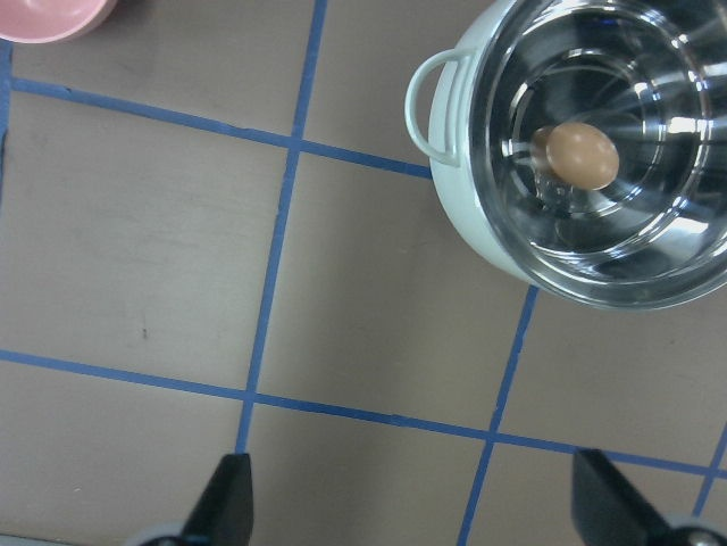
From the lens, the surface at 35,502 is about 50.9 cm away.
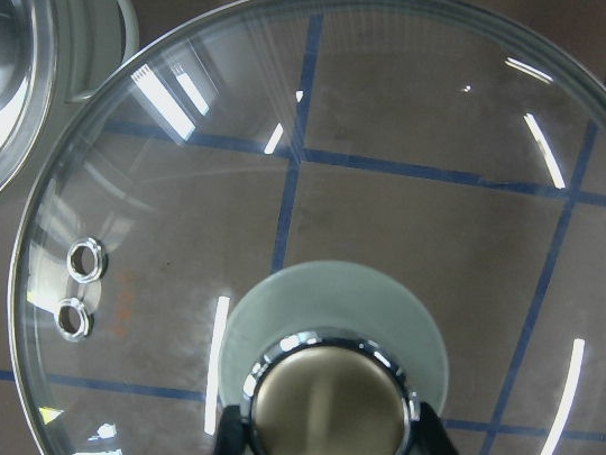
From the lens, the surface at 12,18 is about 33.9 cm away.
